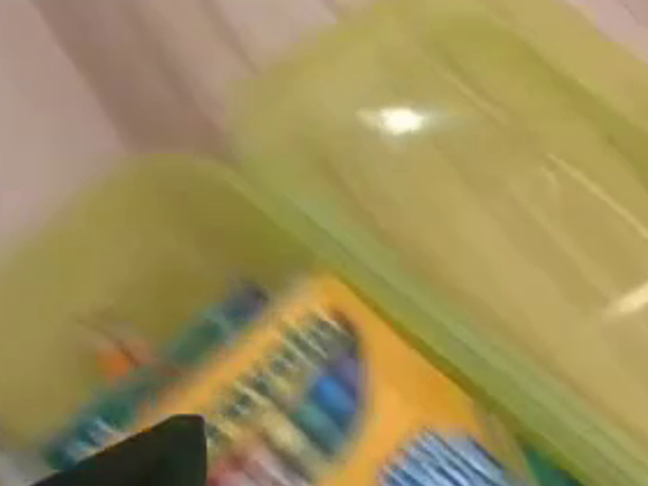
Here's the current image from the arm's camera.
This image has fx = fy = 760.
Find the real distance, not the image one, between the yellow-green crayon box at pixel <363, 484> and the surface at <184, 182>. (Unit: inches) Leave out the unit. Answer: 4.7
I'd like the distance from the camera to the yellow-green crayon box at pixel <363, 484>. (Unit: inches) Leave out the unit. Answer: 6.4
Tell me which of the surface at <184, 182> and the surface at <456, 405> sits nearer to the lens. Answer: surface at <456, 405>
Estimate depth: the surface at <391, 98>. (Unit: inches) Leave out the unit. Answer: 10.6
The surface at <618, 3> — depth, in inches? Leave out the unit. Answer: 11.9
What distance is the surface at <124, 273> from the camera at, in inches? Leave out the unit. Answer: 9.0
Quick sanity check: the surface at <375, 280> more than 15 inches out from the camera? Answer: no
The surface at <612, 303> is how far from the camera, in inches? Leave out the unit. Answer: 9.4
